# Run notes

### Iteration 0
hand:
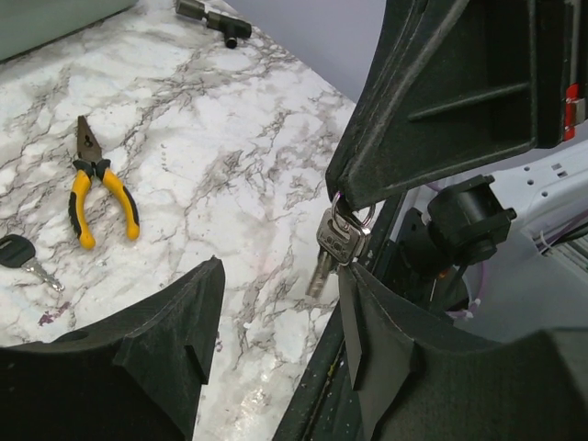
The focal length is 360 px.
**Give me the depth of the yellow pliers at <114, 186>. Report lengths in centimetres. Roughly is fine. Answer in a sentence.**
The yellow pliers at <114, 186> are at a depth of 35 centimetres.


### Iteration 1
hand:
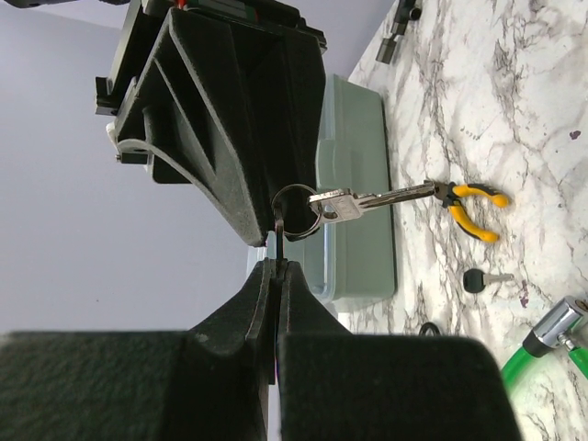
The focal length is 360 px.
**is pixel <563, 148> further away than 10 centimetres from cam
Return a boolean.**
true

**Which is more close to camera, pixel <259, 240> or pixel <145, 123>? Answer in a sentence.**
The nearer to the camera, of pixel <259, 240> and pixel <145, 123>, is pixel <259, 240>.

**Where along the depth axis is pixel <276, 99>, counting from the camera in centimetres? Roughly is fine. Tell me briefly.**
From the lens, pixel <276, 99> is about 14 centimetres away.

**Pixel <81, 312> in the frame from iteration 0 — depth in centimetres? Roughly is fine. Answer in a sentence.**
The camera is separated from pixel <81, 312> in the frame from iteration 0 by 29 centimetres.

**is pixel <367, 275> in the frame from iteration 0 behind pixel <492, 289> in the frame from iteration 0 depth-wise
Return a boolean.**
false

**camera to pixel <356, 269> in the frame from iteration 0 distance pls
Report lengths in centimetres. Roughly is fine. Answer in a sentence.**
As far as I can tell, pixel <356, 269> in the frame from iteration 0 is 13 centimetres from the camera.

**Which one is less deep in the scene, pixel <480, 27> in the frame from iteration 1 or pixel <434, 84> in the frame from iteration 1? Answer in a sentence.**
In the comparison between pixel <480, 27> in the frame from iteration 1 and pixel <434, 84> in the frame from iteration 1, the closer to the camera is pixel <480, 27> in the frame from iteration 1.

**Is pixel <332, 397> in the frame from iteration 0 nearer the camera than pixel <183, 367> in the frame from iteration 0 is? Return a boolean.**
false

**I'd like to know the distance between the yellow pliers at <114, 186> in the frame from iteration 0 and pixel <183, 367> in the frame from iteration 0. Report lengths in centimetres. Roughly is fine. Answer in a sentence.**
The straight-line distance between the yellow pliers at <114, 186> in the frame from iteration 0 and pixel <183, 367> in the frame from iteration 0 is 30 centimetres.

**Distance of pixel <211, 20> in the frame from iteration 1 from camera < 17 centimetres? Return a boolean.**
true

